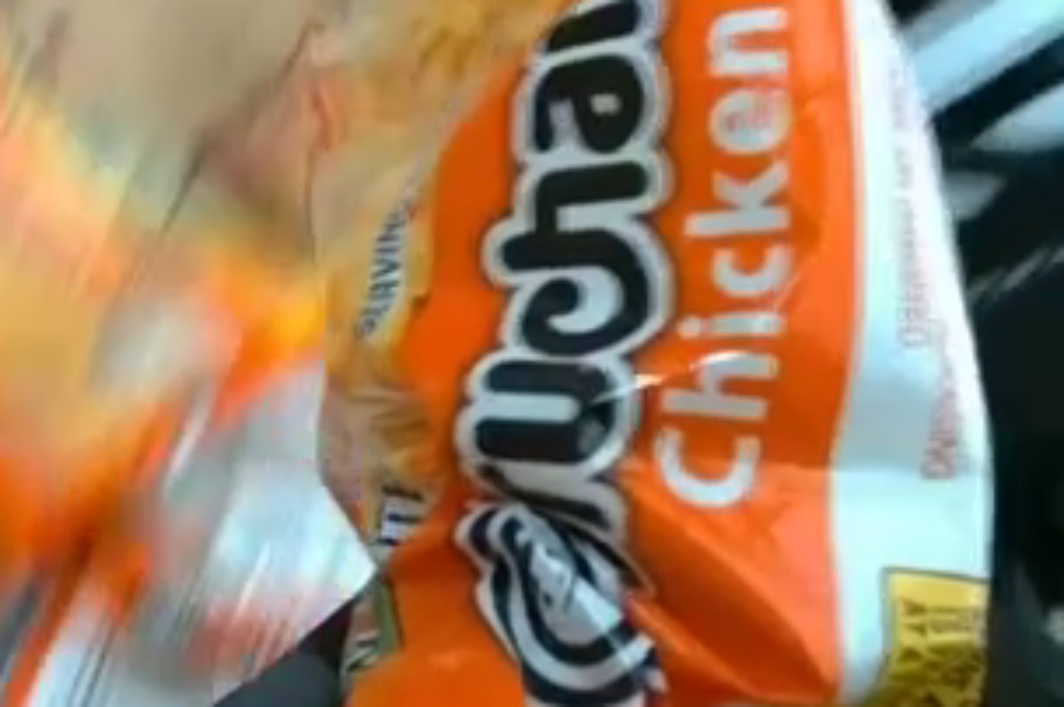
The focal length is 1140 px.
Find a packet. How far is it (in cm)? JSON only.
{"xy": [656, 453], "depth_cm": 6.5}
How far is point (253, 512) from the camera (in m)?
0.264
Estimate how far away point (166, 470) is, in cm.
24.3
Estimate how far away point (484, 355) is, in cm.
7.0
